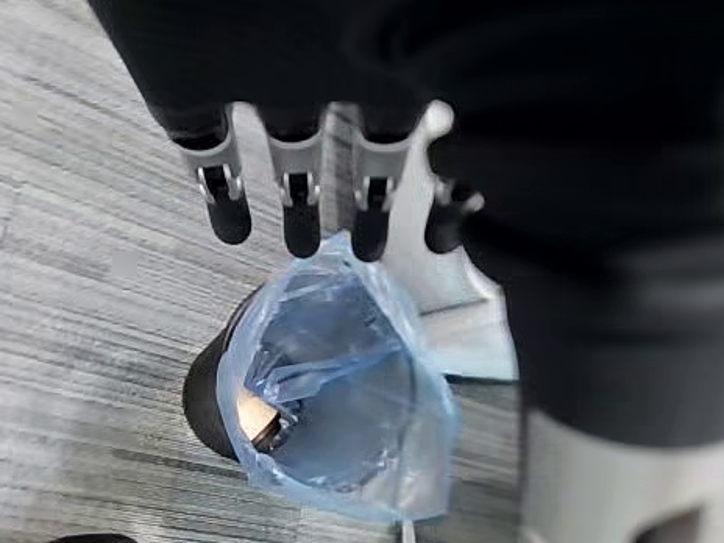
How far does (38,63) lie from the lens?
618 millimetres

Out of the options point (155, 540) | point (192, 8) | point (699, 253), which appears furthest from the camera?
point (155, 540)

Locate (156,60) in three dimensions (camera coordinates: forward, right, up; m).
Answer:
(0.078, -0.030, 0.031)

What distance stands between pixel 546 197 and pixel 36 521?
0.64 meters

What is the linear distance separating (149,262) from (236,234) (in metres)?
0.49

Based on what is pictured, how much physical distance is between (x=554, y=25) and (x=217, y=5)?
4.4cm

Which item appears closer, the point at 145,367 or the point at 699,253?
the point at 699,253

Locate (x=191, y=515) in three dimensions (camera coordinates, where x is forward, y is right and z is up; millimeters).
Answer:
(570, -208, -298)

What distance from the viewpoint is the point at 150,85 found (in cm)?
8.5

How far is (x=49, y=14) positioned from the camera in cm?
63.7

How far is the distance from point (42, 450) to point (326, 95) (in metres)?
0.60

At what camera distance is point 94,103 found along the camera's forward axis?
63.6cm

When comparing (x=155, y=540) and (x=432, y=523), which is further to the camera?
(x=432, y=523)

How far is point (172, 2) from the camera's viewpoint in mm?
66

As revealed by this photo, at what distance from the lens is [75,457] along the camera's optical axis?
1.747ft

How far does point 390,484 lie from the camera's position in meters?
0.41

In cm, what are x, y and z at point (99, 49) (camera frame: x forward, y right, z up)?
(65.5, -32.7, 27.3)

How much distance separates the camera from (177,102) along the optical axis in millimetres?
88

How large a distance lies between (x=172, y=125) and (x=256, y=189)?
60.9 cm

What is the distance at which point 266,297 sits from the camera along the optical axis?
417mm

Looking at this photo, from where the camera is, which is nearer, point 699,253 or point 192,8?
point 699,253

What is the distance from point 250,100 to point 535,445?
7.0cm

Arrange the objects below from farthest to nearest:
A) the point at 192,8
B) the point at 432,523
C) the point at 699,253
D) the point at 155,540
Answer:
the point at 432,523
the point at 155,540
the point at 192,8
the point at 699,253
